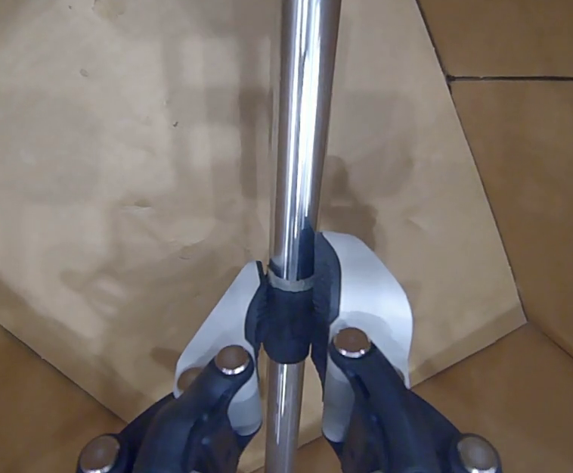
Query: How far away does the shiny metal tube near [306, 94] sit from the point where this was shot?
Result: I'd estimate 3.8 inches.
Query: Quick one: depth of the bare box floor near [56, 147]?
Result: Maybe 5.4 inches.
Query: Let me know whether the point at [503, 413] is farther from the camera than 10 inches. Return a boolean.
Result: false
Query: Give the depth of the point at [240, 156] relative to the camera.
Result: The depth is 5.8 inches.
